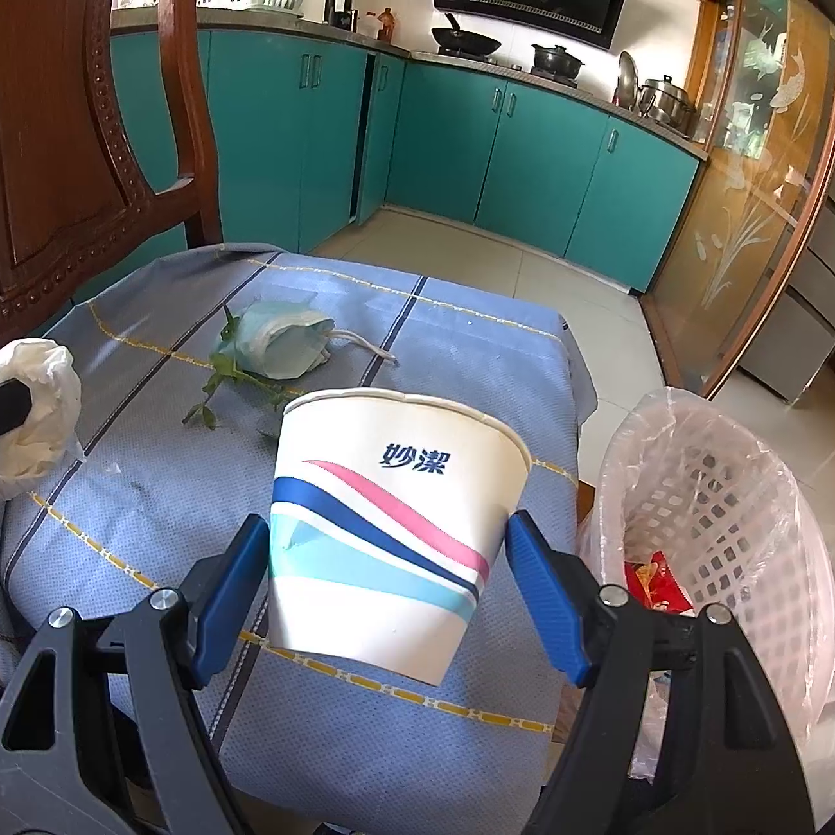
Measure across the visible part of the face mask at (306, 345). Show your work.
Actual size ≈ 4.3 cm
Edge pixels: (306, 371), (308, 307)
Size in the image = √((308 - 306)² + (371 - 307)²) = 64 px
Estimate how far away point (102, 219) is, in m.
0.23
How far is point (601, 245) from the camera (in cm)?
139.4
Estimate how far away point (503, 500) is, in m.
0.12
